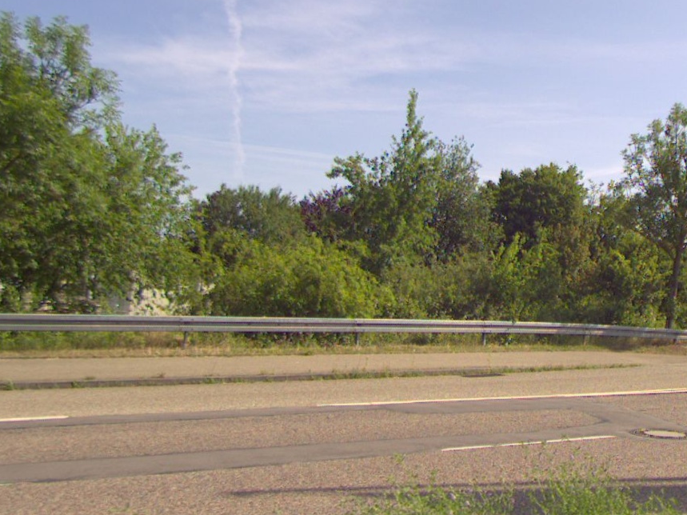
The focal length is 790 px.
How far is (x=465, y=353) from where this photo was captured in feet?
59.0

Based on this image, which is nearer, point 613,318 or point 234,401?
point 234,401

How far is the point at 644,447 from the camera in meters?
7.00

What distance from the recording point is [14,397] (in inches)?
431

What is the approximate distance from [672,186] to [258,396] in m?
18.3

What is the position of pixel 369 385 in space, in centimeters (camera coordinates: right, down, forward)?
(44, 195, 1254)

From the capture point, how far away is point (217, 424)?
27.9ft

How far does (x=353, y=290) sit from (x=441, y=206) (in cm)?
2886

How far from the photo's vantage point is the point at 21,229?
2026 cm

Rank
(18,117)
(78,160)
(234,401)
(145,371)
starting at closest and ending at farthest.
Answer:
(234,401), (145,371), (18,117), (78,160)

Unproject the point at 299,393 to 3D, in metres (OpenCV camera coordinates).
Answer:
(-0.61, 1.88, 11.53)

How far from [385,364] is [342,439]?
25.6 ft

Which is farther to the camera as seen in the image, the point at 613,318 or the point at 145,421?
the point at 613,318

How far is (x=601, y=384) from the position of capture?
1291cm

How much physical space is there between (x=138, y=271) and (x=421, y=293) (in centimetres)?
762

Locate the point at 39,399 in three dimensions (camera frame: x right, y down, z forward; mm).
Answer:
(-3758, 1750, 10651)

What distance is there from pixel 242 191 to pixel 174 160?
1508 cm

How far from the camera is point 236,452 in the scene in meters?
6.79

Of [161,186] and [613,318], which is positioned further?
[613,318]

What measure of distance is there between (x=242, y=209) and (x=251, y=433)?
32321 mm

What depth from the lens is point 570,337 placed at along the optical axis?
22876 millimetres

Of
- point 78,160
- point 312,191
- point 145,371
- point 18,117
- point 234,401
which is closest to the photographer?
point 234,401

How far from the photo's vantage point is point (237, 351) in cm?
1687
